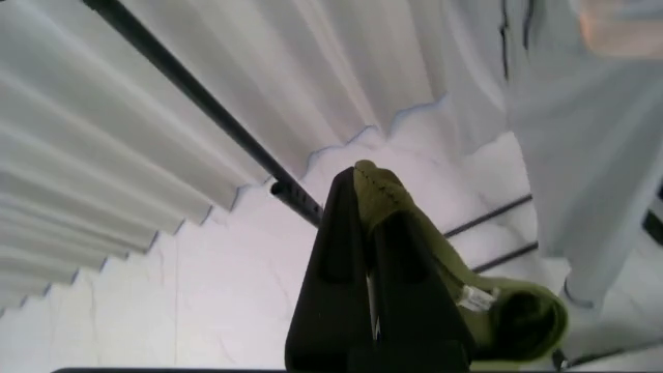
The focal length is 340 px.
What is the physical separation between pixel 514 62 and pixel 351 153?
3.358 feet

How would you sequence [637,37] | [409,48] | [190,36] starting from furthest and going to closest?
1. [409,48]
2. [190,36]
3. [637,37]

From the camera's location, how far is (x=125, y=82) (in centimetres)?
102.9

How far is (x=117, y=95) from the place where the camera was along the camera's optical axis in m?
1.071

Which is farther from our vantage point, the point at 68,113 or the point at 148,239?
the point at 148,239

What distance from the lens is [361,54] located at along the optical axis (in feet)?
3.668

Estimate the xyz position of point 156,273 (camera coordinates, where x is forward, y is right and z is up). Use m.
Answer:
(1.596, -0.820, -0.403)

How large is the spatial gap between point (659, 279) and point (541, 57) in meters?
0.854

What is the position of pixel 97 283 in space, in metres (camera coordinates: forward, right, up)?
(1.721, -1.192, -0.490)

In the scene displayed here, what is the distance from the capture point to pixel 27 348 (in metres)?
1.701

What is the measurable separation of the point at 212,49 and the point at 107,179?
25.71 inches

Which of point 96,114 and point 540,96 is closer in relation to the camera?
point 540,96

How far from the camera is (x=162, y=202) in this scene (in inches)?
56.33

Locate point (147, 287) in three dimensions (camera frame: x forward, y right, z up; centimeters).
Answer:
(157.3, -85.3, -46.6)

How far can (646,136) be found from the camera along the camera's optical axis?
1.404 feet

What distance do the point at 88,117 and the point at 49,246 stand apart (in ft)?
2.721

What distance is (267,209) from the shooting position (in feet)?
4.982

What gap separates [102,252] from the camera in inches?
62.58

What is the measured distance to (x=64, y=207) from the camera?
131.8cm

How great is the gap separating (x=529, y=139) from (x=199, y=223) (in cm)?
145.5

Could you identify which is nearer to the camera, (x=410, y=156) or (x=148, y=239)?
(x=410, y=156)

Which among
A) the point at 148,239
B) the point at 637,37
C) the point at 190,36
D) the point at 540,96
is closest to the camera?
the point at 637,37

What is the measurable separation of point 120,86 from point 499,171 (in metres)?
1.288
